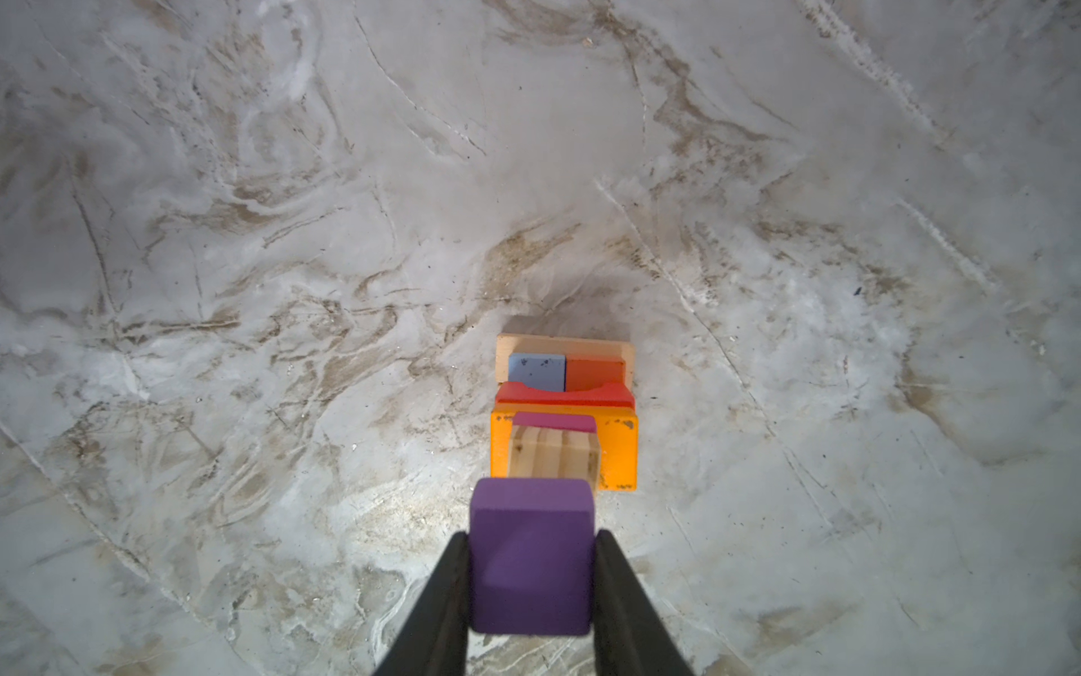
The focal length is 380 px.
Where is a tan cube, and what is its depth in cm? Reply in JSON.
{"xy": [553, 460], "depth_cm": 11.9}
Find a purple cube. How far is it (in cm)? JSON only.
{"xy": [529, 562], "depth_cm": 8.7}
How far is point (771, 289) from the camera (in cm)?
20.8
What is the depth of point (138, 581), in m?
0.252
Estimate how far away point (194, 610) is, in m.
0.251
